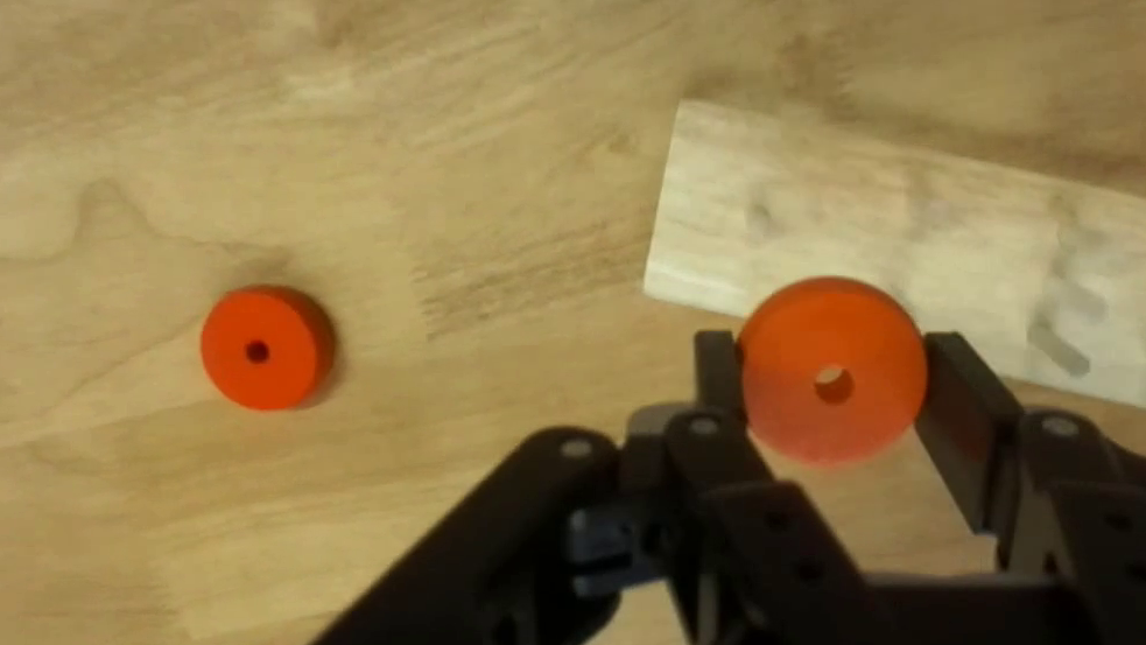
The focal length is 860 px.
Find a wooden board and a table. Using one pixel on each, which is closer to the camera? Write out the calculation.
Wooden board: pixel (972, 267), depth ≈ 23.0 cm
Table: pixel (98, 566), depth ≈ 27.9 cm
Comparison: 23.0 < 27.9
Answer: wooden board
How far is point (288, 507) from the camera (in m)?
0.27
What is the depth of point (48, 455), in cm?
27.3
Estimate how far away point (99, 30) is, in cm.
24.4
